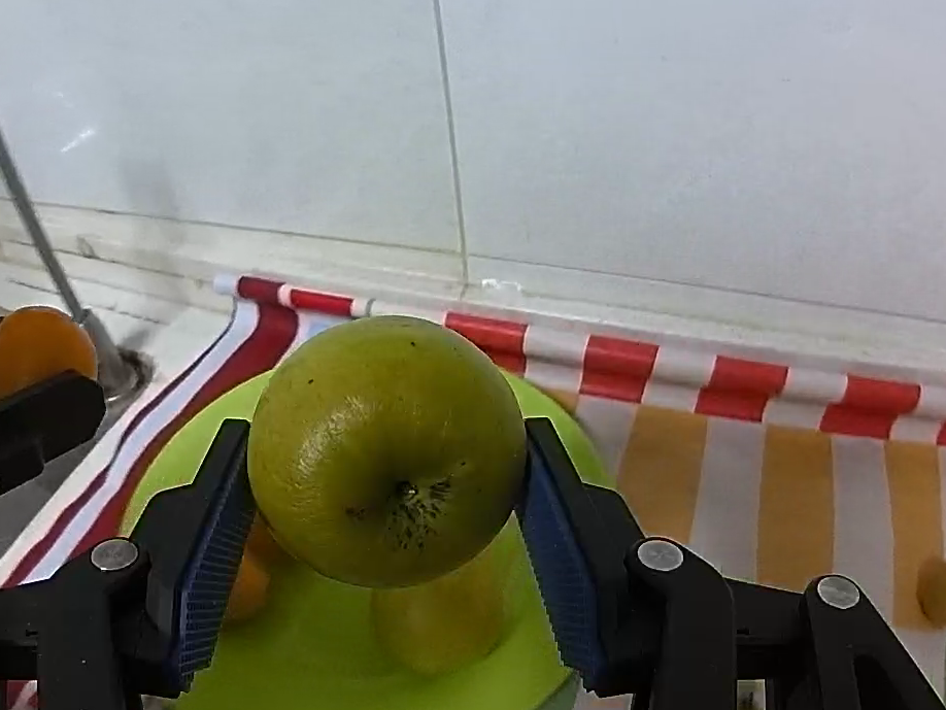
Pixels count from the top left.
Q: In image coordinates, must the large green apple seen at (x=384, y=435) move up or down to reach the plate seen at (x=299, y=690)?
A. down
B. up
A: A
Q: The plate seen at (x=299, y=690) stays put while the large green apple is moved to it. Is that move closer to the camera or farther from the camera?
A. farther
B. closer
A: A
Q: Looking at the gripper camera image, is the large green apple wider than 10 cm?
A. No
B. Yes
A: A
